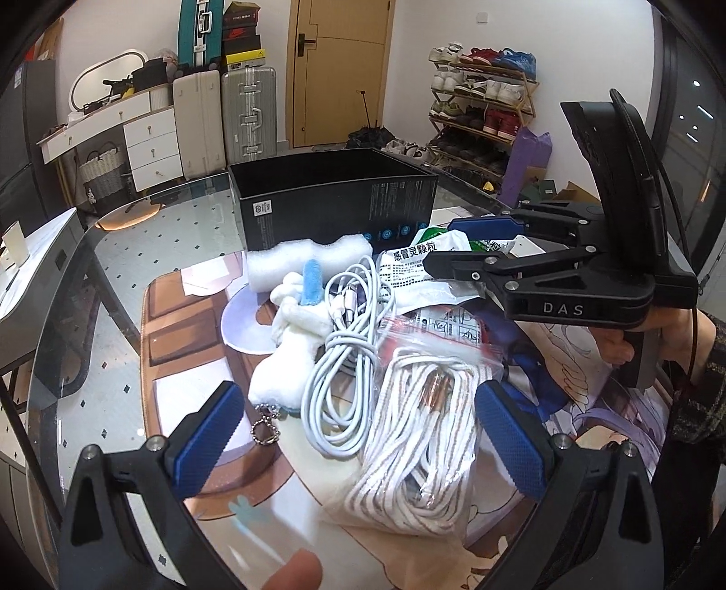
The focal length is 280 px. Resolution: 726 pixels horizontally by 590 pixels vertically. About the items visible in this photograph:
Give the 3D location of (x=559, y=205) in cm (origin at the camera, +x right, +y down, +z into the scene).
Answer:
(16.0, -7.8, 17.4)

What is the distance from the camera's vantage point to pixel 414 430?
0.119 metres

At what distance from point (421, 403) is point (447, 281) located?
87 millimetres

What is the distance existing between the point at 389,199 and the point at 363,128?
7.715 feet

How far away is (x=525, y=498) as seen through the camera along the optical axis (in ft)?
0.357

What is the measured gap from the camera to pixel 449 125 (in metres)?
1.596

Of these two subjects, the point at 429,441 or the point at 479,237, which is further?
the point at 479,237

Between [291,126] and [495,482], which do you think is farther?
[291,126]

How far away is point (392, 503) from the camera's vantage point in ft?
0.308

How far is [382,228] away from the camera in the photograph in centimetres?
24.0

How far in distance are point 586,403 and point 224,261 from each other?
0.334 meters

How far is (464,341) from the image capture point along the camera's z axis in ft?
0.526

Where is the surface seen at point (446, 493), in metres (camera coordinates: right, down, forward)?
(0.036, 0.082, 0.095)

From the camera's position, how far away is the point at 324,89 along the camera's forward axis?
180.2 cm

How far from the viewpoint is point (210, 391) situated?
146 mm

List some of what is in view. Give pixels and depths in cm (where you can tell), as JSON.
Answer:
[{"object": "white foam block", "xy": [281, 263], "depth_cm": 18.4}, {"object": "coiled white charging cable", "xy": [336, 363]}, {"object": "small white plush toy", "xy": [291, 345], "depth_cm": 15.3}, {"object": "shoe rack", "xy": [481, 100], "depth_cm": 115.8}, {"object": "white dresser", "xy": [136, 136]}, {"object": "table stand suitcases", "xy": [227, 118], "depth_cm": 127.3}]

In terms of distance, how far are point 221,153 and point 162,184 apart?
0.447 metres

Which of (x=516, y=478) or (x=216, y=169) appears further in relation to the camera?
(x=216, y=169)
